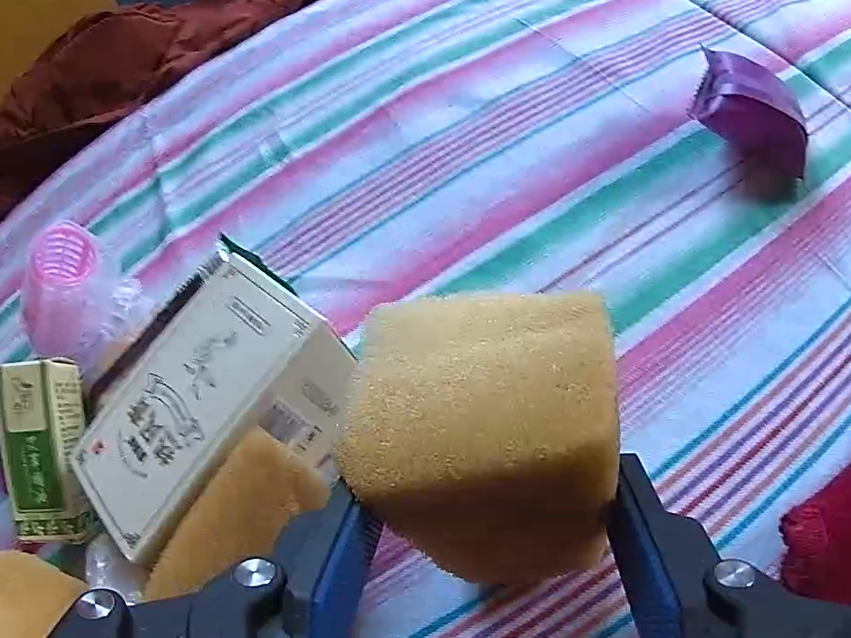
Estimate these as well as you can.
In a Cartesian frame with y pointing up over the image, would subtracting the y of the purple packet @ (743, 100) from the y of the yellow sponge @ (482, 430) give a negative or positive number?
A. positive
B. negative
B
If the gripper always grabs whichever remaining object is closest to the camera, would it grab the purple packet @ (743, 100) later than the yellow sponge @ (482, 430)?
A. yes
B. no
A
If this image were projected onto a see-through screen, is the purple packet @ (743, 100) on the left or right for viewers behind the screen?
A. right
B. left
B
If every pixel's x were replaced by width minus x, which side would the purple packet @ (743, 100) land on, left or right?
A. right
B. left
B
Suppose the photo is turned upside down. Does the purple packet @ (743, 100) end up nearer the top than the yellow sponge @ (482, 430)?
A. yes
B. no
B
